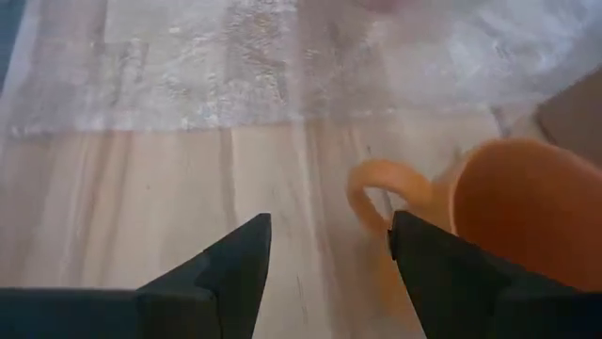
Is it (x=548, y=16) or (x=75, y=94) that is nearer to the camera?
(x=75, y=94)

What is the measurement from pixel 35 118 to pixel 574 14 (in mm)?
536

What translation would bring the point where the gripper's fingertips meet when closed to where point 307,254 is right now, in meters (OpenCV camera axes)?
(-0.007, 0.034, 0.081)

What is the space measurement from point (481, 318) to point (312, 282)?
0.13 m

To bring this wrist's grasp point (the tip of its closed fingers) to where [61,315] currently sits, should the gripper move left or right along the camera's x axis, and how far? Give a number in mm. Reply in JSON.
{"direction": "left", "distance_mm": 38}

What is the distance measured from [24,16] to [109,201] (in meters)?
0.15

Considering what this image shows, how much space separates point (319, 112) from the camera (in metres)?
0.23

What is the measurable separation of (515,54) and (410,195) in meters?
0.28

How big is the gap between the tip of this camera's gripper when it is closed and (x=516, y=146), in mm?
98

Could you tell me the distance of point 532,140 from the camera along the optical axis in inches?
5.45

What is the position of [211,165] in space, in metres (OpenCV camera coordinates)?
(-0.059, -0.004, 0.200)

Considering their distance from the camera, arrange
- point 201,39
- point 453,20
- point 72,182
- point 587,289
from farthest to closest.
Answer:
point 453,20
point 201,39
point 72,182
point 587,289

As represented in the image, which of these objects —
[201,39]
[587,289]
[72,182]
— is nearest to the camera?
[587,289]

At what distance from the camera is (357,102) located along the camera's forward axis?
9.60 inches

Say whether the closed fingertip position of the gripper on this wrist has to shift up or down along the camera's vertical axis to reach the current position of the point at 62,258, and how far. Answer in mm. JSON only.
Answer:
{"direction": "down", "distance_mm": 29}

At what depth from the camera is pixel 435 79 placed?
0.890 feet

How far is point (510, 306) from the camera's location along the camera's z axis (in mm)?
54

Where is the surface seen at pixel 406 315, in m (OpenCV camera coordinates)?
(0.065, 0.089, 0.187)

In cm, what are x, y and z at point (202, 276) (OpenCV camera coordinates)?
(-2.0, 2.1, 6.1)

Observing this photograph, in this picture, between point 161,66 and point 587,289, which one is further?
point 161,66

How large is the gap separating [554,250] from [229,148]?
19.0 centimetres

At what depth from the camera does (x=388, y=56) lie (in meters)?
0.27

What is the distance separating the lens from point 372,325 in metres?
0.18

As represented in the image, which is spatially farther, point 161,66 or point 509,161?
point 161,66

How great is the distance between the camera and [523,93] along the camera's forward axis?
28.8 centimetres

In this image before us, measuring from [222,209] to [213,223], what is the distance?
0.033 ft

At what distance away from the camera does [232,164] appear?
20.3 cm
